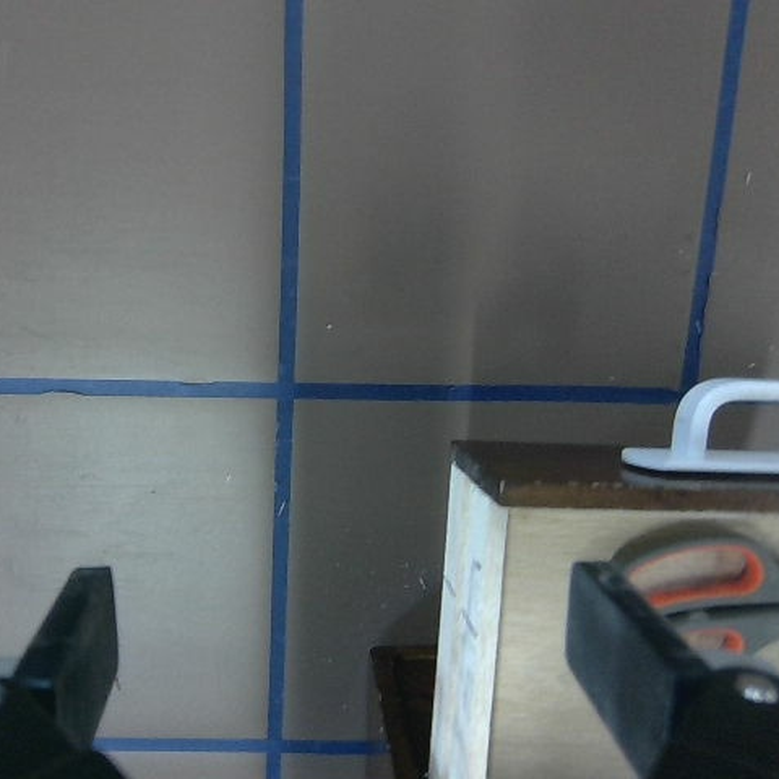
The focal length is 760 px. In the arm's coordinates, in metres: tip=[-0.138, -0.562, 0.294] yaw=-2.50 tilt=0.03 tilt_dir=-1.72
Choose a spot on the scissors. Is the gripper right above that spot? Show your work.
Scissors: at (723, 591)
Spot straight below the gripper: (306, 364)
Error right in the picture ≈ 0.180 m
Error up in the picture ≈ -0.085 m
Picture right, in the arm's axes = (cos(yaw), sin(yaw)) = (cos(-2.50), sin(-2.50)) = (-0.801, -0.598)
Picture up, in the arm's axes = (-sin(yaw), cos(yaw)) = (0.598, -0.801)
Move = error right × picture right + error up × picture up = 0.180 × (-0.801, -0.598) + (-0.085) × (0.598, -0.801) = (-0.195, -0.040) m
Goal = tip + move = (-0.138, -0.562) + (-0.195, -0.040) = (-0.333, -0.602) m
Distance to move = √((-0.195)² + (-0.040)²) = 0.199 m
Lined up (within 0.02 m)? 0.199 ≥ 0.02, so no
